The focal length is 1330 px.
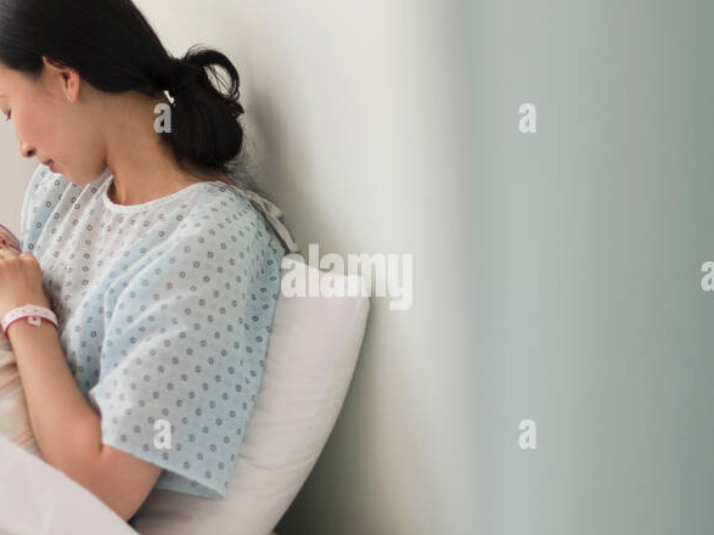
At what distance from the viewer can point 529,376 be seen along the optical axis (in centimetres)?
41

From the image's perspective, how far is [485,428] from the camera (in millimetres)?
413

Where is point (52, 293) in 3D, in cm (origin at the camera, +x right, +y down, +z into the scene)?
(-34, 3, 150)

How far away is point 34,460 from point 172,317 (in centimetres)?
19

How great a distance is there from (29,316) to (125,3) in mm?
363

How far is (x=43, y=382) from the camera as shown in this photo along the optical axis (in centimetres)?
132

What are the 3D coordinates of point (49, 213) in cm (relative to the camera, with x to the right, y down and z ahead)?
(-37, -6, 160)

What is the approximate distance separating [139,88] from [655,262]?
113cm

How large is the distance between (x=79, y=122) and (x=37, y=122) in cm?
5

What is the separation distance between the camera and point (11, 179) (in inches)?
80.4

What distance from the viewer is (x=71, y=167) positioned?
150 centimetres

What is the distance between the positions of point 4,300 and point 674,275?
111 cm

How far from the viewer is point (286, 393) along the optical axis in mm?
1337

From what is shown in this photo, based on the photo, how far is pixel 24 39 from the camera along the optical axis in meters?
1.44

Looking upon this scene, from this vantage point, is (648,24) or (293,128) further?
(293,128)

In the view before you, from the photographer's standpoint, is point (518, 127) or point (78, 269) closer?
point (518, 127)

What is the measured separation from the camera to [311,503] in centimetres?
148

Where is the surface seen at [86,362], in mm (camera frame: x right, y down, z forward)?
(-284, 101, 1388)

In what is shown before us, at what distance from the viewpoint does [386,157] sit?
4.23 ft

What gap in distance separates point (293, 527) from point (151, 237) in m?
0.39

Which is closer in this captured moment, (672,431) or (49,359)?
(672,431)
